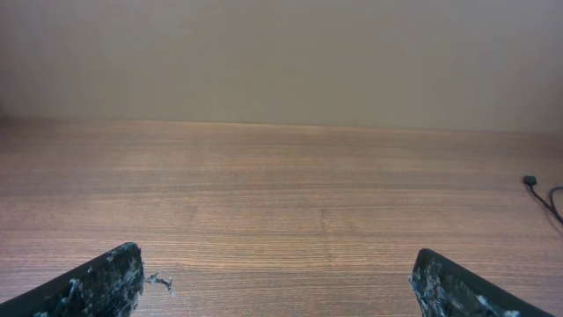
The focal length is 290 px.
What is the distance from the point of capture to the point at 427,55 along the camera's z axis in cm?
56.1

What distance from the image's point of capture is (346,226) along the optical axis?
1.167 ft

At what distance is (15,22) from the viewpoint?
50.7 centimetres

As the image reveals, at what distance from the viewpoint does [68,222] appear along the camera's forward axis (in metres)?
0.335

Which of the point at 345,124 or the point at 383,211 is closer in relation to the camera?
the point at 383,211

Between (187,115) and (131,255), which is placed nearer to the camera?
(131,255)

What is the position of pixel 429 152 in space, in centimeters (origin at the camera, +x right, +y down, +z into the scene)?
(28.3, -1.2, 54.5)

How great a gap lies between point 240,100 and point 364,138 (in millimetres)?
268

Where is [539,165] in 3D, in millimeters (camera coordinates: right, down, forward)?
(482, 11, 527)

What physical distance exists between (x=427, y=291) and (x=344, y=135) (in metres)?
0.519

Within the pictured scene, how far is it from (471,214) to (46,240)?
52.8 centimetres

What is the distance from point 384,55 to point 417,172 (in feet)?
0.787

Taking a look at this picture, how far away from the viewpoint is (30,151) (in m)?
0.469

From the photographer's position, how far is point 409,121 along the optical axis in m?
0.635

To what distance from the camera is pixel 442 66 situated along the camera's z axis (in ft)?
1.881

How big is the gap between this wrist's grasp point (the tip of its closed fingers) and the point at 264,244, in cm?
23.8

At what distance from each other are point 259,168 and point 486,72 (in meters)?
0.510

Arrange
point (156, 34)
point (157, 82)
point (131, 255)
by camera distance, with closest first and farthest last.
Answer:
point (131, 255) → point (156, 34) → point (157, 82)

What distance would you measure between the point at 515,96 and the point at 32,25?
3.180 feet

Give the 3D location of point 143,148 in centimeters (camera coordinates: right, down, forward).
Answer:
(-24.2, -1.9, 49.8)

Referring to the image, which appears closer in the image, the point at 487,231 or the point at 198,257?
the point at 198,257

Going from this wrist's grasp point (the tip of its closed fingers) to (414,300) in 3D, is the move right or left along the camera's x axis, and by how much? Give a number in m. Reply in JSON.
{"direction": "right", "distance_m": 0.129}

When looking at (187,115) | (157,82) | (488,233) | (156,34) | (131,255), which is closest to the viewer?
(131,255)

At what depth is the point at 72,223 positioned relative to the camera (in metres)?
0.334

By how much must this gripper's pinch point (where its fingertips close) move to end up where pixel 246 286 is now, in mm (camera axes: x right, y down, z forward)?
(-33, 90, 181)

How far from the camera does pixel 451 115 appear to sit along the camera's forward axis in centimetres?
63.2

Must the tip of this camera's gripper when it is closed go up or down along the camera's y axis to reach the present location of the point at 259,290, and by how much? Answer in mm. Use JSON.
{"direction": "down", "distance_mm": 92}
